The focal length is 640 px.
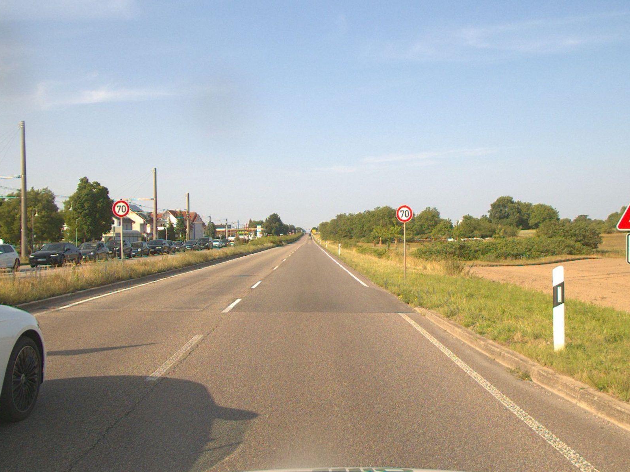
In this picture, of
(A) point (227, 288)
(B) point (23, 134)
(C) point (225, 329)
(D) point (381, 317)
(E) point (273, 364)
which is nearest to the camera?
(E) point (273, 364)

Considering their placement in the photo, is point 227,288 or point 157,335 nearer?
point 157,335

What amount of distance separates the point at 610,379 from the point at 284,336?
520cm

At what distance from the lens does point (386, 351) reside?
29.1 feet

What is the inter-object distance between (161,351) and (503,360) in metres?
4.56

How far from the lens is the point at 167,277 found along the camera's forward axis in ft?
82.2

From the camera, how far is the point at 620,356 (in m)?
7.24

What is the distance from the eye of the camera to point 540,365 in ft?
23.4

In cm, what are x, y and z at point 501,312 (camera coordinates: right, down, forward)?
(339, 133, 1147)

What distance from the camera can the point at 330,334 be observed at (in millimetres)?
10264

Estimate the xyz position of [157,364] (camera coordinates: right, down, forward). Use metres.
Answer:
(-1.94, 1.51, 7.89)

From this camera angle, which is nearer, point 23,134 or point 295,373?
point 295,373

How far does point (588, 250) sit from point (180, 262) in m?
54.8

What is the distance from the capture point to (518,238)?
7070 centimetres

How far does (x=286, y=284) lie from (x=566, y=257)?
4791 centimetres

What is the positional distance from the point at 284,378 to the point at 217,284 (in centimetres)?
1418

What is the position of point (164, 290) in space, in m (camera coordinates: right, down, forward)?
(-4.32, 1.51, 18.39)

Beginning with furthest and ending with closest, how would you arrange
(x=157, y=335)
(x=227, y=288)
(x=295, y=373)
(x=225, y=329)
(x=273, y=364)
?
(x=227, y=288), (x=225, y=329), (x=157, y=335), (x=273, y=364), (x=295, y=373)

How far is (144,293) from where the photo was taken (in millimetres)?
17551

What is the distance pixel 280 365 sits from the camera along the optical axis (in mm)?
7840

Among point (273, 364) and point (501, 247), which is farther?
point (501, 247)

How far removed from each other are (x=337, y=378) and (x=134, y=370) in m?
2.35

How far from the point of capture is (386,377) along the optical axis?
7.10m
